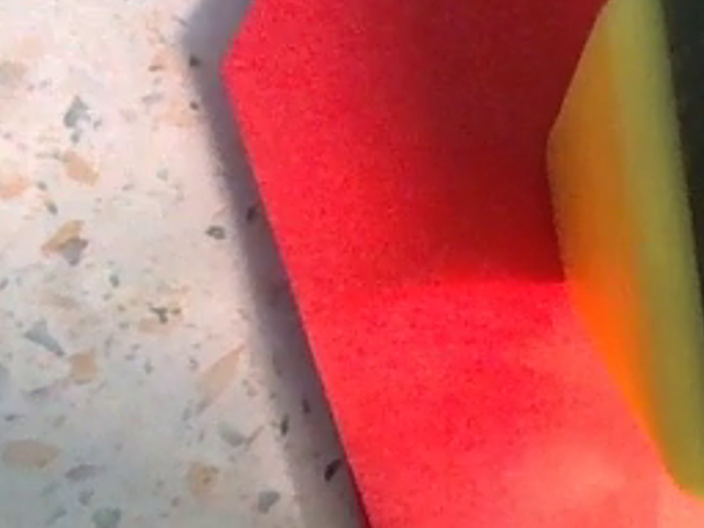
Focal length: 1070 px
depth of the point at (204, 221):
8.9 cm.
depth of the point at (312, 433):
9.2 cm.
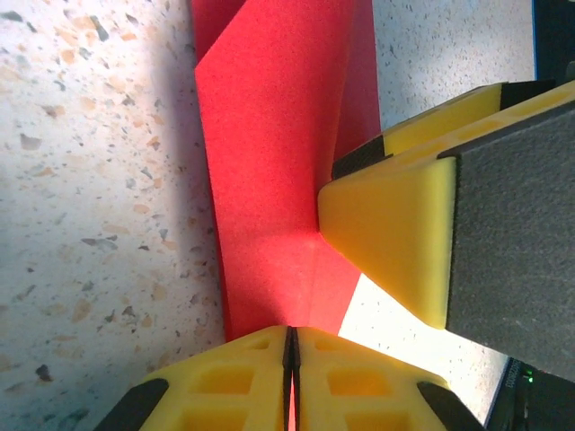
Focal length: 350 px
depth of the point at (65, 214):
6.7 cm.
depth of the point at (383, 96):
15.7 cm.
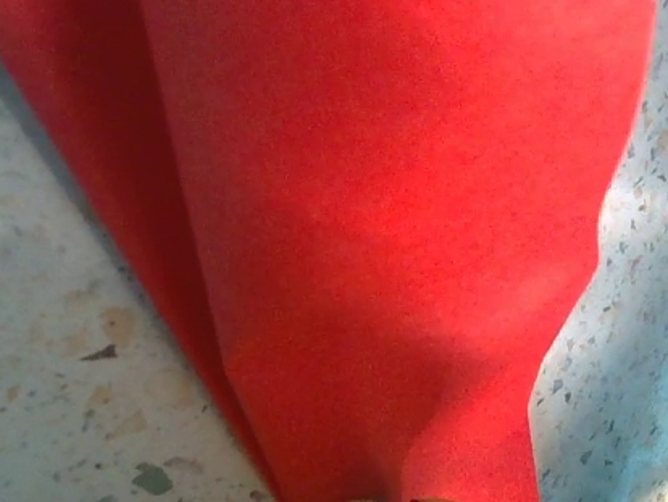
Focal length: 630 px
depth of the point at (565, 76):
9.3 cm.
depth of the point at (568, 286):
10.7 cm.
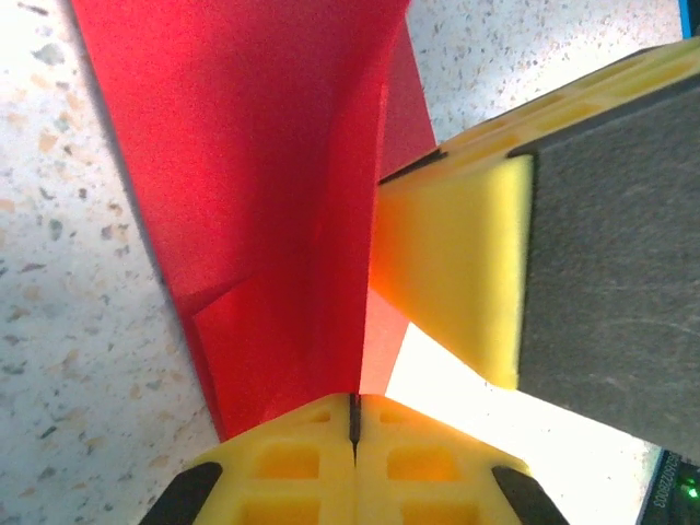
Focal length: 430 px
depth of the point at (352, 219):
8.4 cm.
depth of the point at (439, 49):
14.3 cm.
